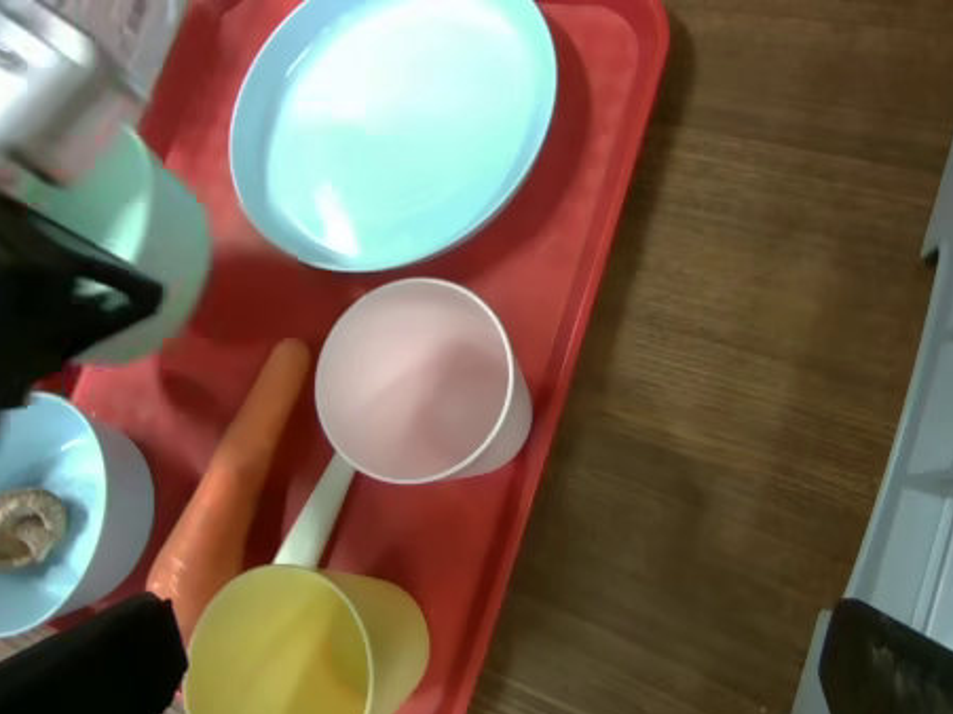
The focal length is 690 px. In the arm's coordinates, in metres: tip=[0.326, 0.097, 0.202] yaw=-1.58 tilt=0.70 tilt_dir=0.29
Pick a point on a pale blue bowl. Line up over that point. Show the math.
Pale blue bowl: at (58, 453)
Spot straight below the gripper: (616, 573)
Offset right in the image ≈ -0.309 m
Offset up in the image ≈ 0.059 m
Image right, in the arm's axes = (cos(yaw), sin(yaw)) = (cos(-1.58), sin(-1.58)) = (-0.009, -1.000)
Image up, in the arm's axes = (-sin(yaw), cos(yaw)) = (1.000, -0.009)
Move = offset right × image right + offset up × image up = -0.309 × (-0.009, -1.000) + 0.059 × (1.000, -0.009) = (0.062, 0.308) m
New position = tip + move = (0.326, 0.097) + (0.062, 0.308) = (0.388, 0.405) m
Distance to move = √(0.062² + 0.308²) = 0.314 m
Lined up to begin with (within 0.02 m)? 0.314 ≥ 0.02, so no
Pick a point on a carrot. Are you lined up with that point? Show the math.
Carrot: at (197, 562)
Spot straight below the gripper: (616, 573)
Offset right in the image ≈ -0.191 m
Offset up in the image ≈ 0.002 m
Image right, in the arm's axes = (cos(yaw), sin(yaw)) = (cos(-1.58), sin(-1.58)) = (-0.009, -1.000)
Image up, in the arm's axes = (-sin(yaw), cos(yaw)) = (1.000, -0.009)
Move = offset right × image right + offset up × image up = -0.191 × (-0.009, -1.000) + 0.002 × (1.000, -0.009) = (0.004, 0.191) m
New position = tip + move = (0.326, 0.097) + (0.004, 0.191) = (0.330, 0.288) m
Distance to move = √(0.004² + 0.191²) = 0.191 m
Lined up (within 0.02 m)? 0.191 ≥ 0.02, so no
